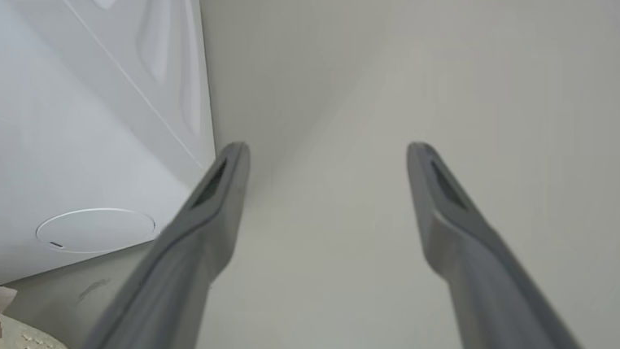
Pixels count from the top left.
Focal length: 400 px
Quick one: the spot at <384, 3> nearer the lens than the spot at <512, 40>? Yes or no? no
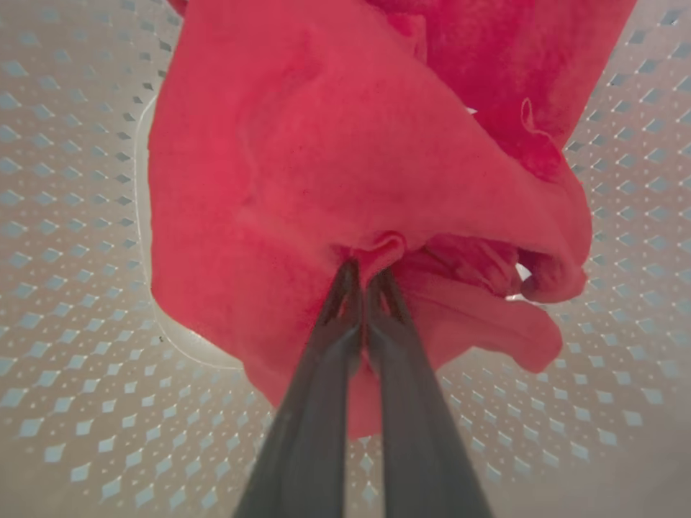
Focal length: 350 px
Quick one: the spot at <648, 283> nearer the lens than the spot at <111, 343>? Yes or no? yes
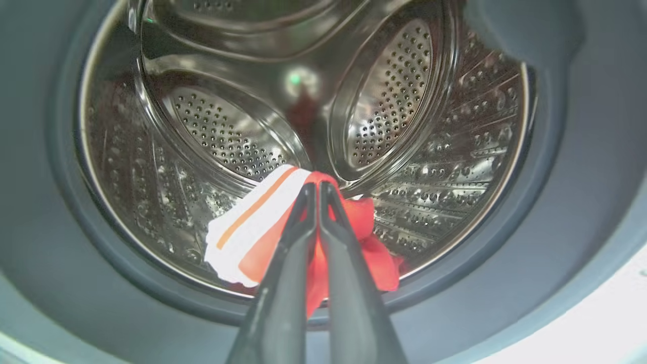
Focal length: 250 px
Quick one: the spot at <539, 292> nearer the lens than the spot at <435, 313>? Yes or no? yes
